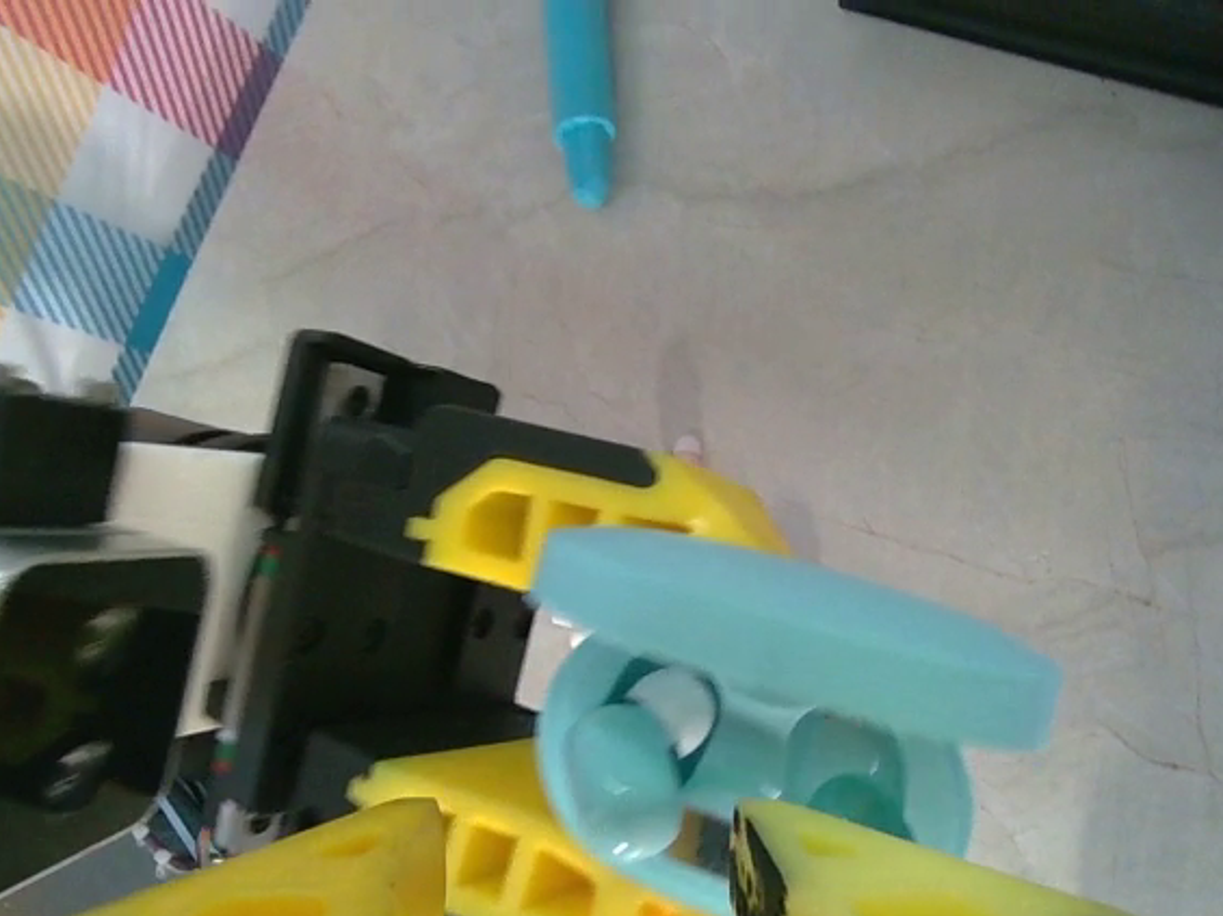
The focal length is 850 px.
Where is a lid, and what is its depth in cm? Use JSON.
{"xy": [786, 629], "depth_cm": 9.4}
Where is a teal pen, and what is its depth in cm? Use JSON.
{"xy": [574, 118], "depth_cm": 41.7}
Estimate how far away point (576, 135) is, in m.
0.420
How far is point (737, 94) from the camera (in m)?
0.404
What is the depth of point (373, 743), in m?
0.150
